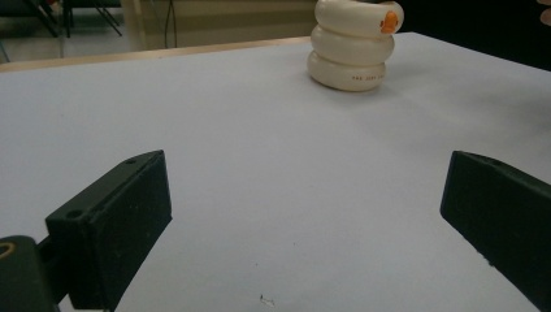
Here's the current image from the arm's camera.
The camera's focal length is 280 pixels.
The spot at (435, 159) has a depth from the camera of 25 centimeters.
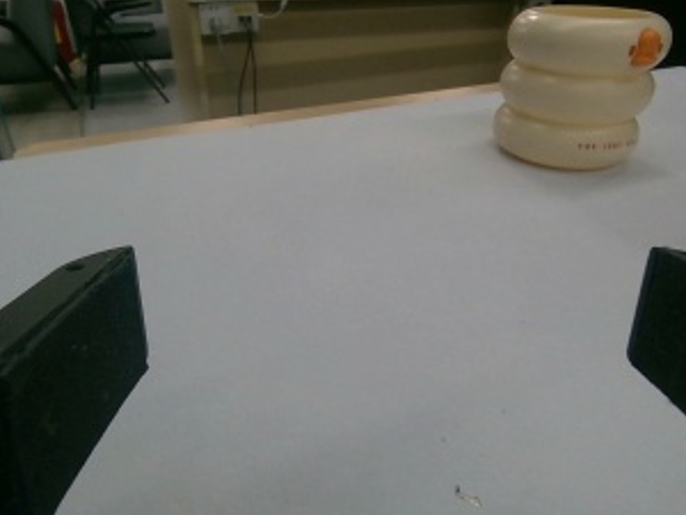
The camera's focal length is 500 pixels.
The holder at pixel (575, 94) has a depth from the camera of 33 centimeters.
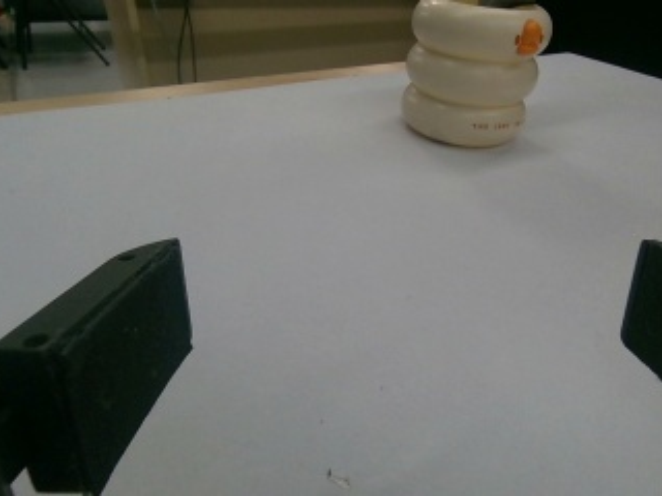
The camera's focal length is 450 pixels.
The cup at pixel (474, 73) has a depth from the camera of 31 centimeters.
